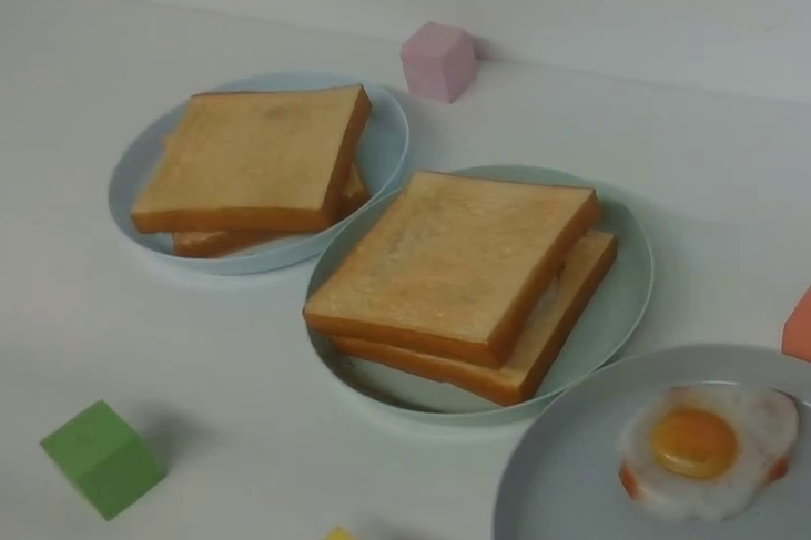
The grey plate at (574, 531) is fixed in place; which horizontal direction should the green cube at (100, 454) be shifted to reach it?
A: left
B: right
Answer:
B: right
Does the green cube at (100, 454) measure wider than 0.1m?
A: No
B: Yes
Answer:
A: No
